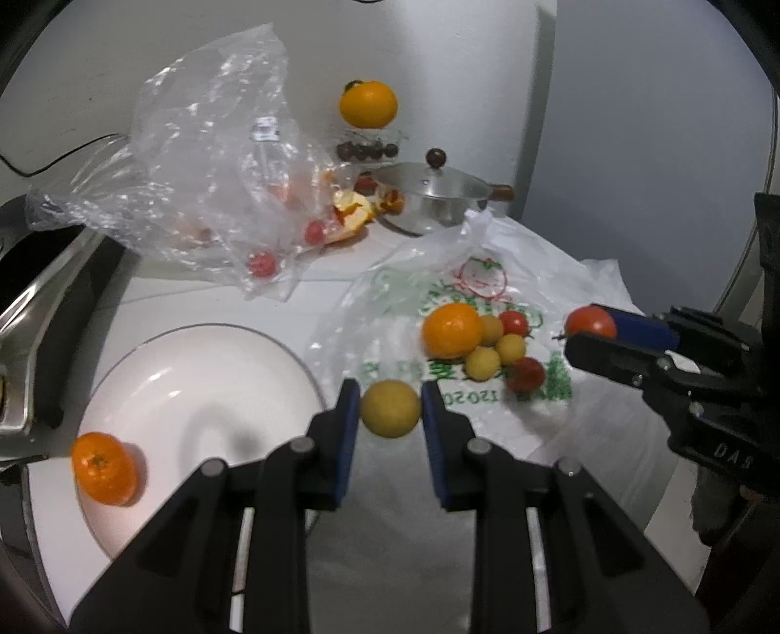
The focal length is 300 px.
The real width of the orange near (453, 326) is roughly 4.4 centimetres.
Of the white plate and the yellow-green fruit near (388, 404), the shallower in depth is the yellow-green fruit.
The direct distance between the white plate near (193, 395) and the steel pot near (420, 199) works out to 31.1 centimetres.
